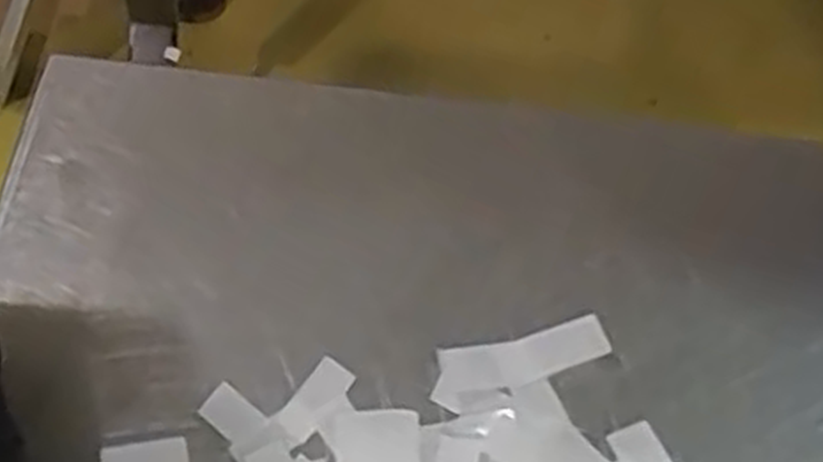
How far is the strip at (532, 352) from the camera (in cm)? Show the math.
Opposite edges: (434, 385), (610, 342)
Physical span ≈ 9.2 cm
Span in pixels = √((610 - 434)² + (385 - 342)²) = 181 px
Focal length ≈ 1050 px
Depth = focal length × physical span / span in pixels = 1050 × 9.2 / 181 = 53.4 cm
